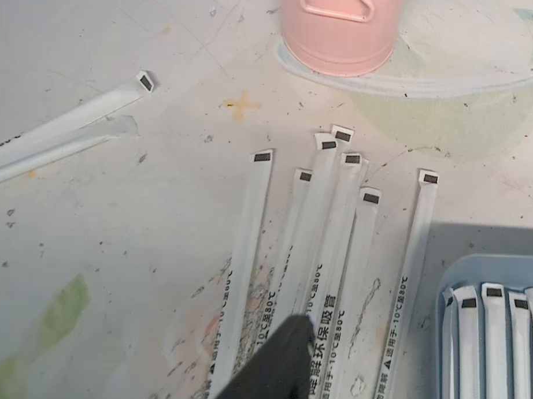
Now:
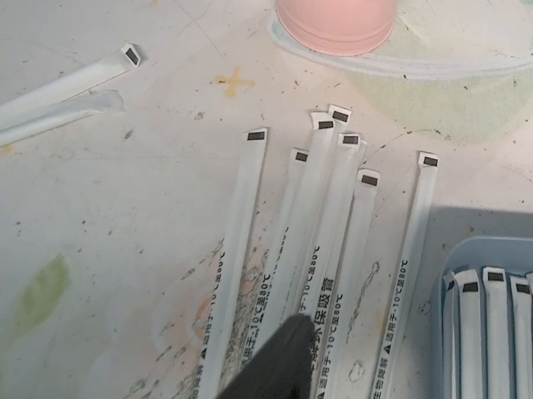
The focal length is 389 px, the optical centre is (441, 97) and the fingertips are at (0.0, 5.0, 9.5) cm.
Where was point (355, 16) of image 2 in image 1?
[356, 39]
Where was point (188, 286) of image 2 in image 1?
[198, 303]
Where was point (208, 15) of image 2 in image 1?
[218, 41]
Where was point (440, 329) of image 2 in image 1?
[439, 344]
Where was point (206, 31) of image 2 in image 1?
[215, 56]
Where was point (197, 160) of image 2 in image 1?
[207, 181]
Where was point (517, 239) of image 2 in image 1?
[514, 256]
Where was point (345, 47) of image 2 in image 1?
[347, 68]
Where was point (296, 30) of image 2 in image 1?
[301, 53]
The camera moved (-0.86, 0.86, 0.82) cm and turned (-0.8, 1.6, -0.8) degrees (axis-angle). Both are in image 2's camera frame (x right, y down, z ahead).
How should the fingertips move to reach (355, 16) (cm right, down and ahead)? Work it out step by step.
Same point in image 1: (356, 39)
Lens distortion: small, but non-square pixels can throw off triangulation
Depth by eye ~ 26.4 cm
Right of the camera ~ -5.8 cm
Down from the camera ~ -5.2 cm
Offset = (right, down, depth) - fingertips = (-5.8, -5.2, 26.4) - (0.0, 5.0, 9.5) = (-5.8, -10.2, 16.9) cm
Between the fingers? no
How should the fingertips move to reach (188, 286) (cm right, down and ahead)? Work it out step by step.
Same point in image 1: (198, 303)
Lens distortion: small, but non-square pixels can throw off triangulation
Depth by eye ~ 19.7 cm
Right of the camera ~ -12.8 cm
Down from the camera ~ 8.9 cm
Offset = (right, down, depth) - fingertips = (-12.8, 8.9, 19.7) - (0.0, 5.0, 9.5) = (-12.8, 3.9, 10.2) cm
Between the fingers? no
